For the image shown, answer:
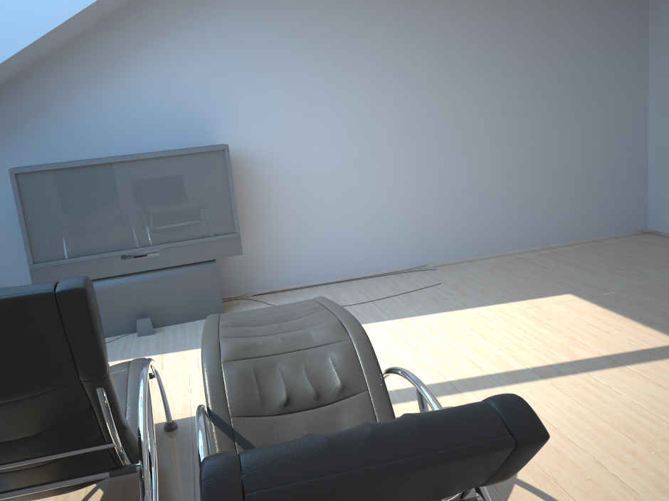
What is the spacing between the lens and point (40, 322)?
66.0 inches

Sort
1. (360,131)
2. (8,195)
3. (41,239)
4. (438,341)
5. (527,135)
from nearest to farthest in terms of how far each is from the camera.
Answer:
(438,341)
(41,239)
(8,195)
(360,131)
(527,135)

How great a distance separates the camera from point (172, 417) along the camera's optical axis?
363 centimetres

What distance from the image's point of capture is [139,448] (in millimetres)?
2201

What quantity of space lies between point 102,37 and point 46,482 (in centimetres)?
410

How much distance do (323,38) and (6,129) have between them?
9.23ft

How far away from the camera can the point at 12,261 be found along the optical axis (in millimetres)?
5417

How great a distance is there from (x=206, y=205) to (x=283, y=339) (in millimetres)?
2812

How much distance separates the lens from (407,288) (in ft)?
18.7

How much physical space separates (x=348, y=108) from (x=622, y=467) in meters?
4.01

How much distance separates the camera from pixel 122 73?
5.34m

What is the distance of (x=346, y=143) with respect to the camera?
19.4 ft

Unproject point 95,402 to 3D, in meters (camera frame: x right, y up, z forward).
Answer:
(-0.76, -0.48, 2.00)

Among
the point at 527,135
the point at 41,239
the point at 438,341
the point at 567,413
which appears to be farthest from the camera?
the point at 527,135

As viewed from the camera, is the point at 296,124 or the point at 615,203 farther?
the point at 615,203

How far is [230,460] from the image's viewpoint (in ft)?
4.23

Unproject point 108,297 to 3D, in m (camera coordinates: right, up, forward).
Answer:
(-1.84, -0.38, 5.14)

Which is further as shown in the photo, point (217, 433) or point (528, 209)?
point (528, 209)

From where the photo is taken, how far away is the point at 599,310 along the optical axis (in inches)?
184

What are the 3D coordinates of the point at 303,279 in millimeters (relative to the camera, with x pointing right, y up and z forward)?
(-298, -280, 6064)

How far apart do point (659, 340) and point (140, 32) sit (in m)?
4.61

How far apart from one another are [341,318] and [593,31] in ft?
16.3

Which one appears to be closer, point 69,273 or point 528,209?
point 69,273
